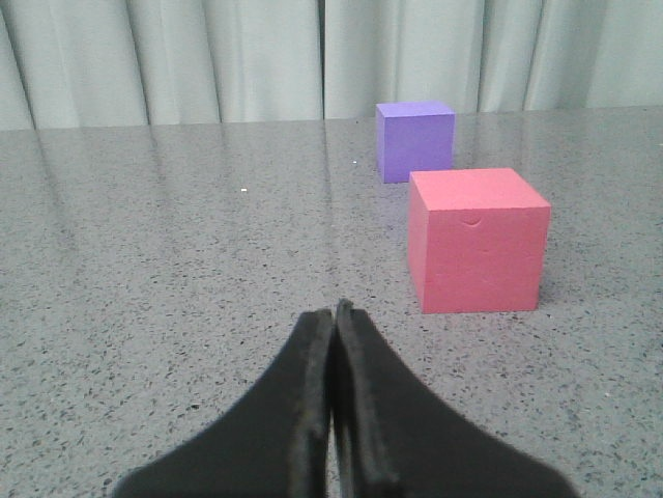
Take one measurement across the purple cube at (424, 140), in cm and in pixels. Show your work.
Physical size ≈ 6.5 cm
Edge pixels: (378, 142), (452, 140)
Size in pixels = √((452 - 378)² + (142 - 140)²) = 74 px
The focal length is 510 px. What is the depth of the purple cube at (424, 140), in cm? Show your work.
Distance from the camera = focal length × physical size / size in pixels = 510 × 6.5 / 74 = 44.8 cm
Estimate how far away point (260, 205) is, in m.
0.42
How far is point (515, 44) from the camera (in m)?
0.67
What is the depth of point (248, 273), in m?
0.32
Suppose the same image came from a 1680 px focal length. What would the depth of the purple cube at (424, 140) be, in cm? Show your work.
Distance from the camera = focal length × physical size / size in pixels = 1680 × 6.5 / 74 = 147.6 cm
